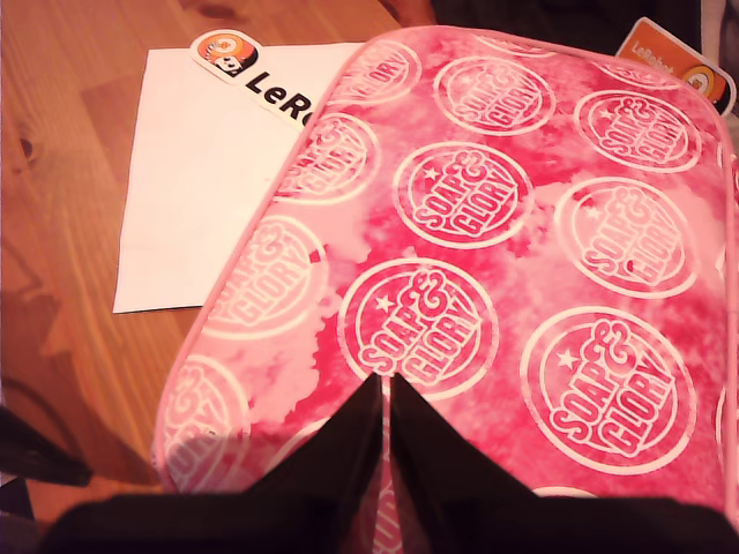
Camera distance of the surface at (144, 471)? 24.2 centimeters.
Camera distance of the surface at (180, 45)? 39.1 centimeters.
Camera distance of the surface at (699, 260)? 19.5 centimeters.
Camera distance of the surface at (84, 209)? 31.4 centimeters.
